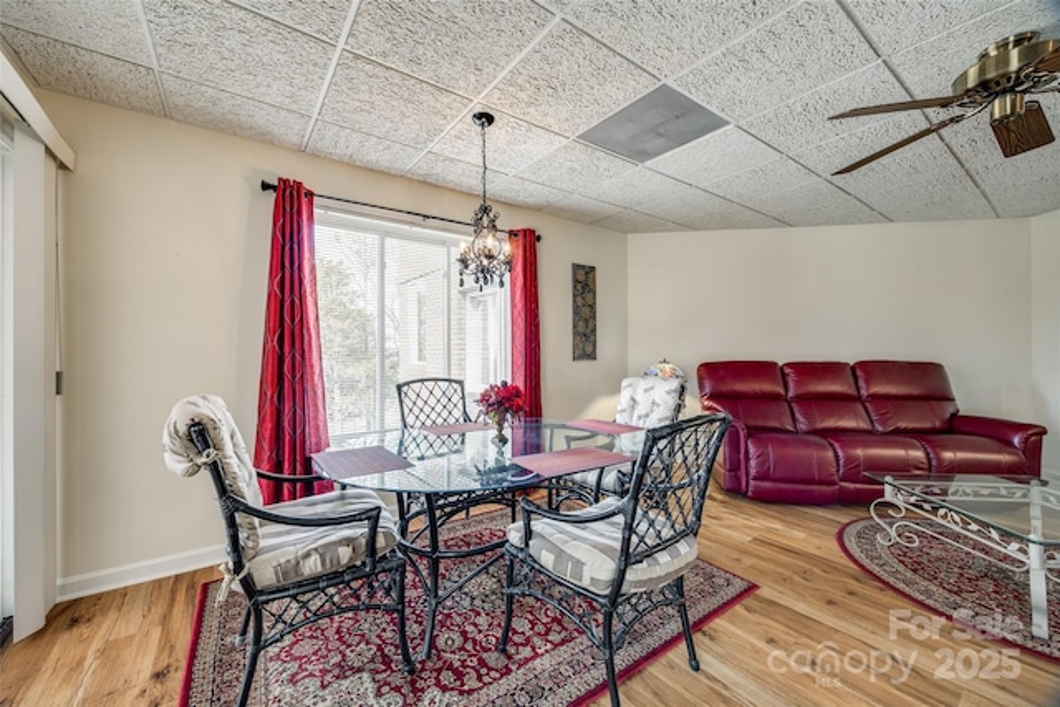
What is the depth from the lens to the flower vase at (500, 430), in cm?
229.0
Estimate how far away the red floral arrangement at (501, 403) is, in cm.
224.8
